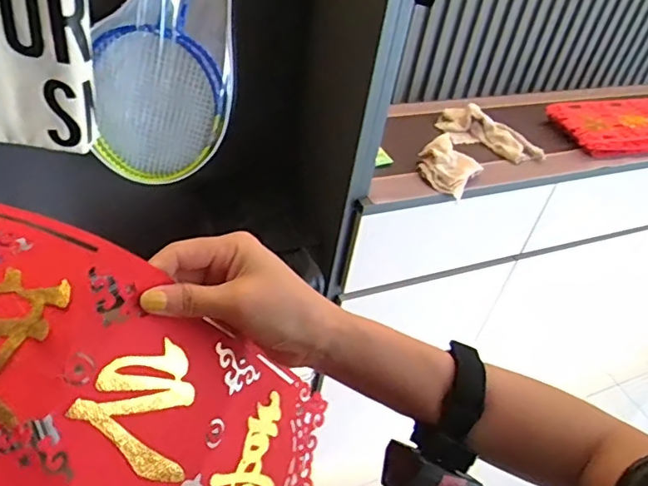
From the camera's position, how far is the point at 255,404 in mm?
387

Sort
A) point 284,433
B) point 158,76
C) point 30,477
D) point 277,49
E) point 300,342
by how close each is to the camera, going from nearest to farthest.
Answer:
point 30,477
point 300,342
point 284,433
point 158,76
point 277,49

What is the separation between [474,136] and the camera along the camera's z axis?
3.204 ft

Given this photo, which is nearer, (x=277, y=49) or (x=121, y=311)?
(x=121, y=311)

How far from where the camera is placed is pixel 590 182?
100.5 cm

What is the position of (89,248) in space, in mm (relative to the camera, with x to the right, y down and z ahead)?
(-138, 3, 318)

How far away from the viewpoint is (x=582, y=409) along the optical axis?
37.9 centimetres

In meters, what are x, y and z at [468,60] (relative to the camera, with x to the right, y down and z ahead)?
(0.289, -0.364, 1.062)

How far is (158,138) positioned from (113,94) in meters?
0.087

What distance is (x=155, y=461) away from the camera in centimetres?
31.5

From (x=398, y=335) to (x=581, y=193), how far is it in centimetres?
81.0

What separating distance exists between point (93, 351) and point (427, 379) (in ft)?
0.677

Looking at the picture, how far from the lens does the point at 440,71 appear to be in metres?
1.045

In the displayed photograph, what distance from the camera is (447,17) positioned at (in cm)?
94.9

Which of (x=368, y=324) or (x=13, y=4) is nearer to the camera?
(x=368, y=324)

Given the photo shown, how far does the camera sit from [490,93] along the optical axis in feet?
3.836

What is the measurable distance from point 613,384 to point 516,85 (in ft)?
4.564

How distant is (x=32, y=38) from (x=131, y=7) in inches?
5.12

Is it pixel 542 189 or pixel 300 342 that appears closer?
pixel 300 342

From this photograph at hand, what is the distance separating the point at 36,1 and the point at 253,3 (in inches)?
14.60

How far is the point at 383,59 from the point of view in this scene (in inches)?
26.32

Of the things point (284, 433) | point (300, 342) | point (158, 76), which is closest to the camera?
point (300, 342)

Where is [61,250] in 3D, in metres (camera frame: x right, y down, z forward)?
(-0.155, 0.005, 0.320)
